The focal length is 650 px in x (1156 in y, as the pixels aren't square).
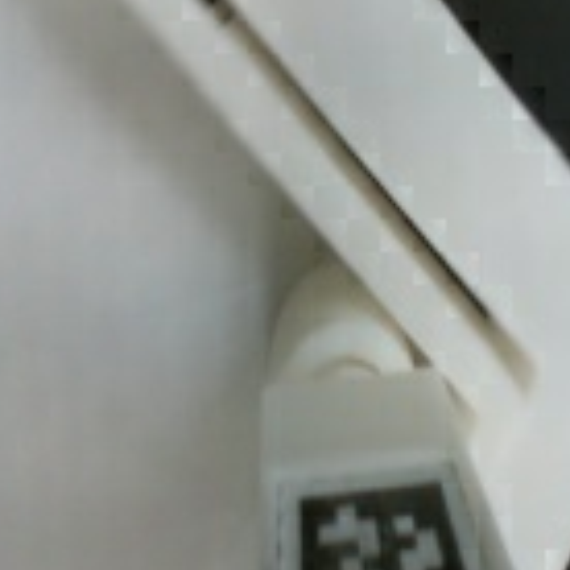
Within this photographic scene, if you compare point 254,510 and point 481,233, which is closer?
point 481,233

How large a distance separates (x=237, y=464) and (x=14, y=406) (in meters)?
0.049

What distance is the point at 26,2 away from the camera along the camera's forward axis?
0.138 metres

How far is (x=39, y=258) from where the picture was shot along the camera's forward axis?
0.146 metres

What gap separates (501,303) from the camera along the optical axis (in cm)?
11.8

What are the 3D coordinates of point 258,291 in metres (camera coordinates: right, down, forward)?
(-0.006, 0.001, 0.147)

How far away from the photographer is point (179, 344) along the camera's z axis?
149mm

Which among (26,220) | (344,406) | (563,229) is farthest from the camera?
(26,220)

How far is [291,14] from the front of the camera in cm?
11.1

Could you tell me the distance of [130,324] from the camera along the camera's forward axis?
14.8cm

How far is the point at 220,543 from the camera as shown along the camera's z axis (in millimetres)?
156

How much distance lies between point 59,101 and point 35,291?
0.024 meters

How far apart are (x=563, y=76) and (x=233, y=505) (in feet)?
0.304

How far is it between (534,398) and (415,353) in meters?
0.023

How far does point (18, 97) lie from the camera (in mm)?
141

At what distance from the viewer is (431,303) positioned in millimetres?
118

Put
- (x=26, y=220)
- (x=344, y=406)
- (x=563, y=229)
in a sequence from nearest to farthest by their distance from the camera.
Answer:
(x=344, y=406) < (x=563, y=229) < (x=26, y=220)

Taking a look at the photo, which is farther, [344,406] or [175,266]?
[175,266]

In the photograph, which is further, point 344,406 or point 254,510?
point 254,510

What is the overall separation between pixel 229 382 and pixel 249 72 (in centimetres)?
5.0

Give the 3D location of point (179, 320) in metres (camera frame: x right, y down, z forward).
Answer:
(-0.023, 0.004, 0.148)

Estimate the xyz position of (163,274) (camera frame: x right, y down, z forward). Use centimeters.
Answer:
(-2.6, -0.1, 14.6)
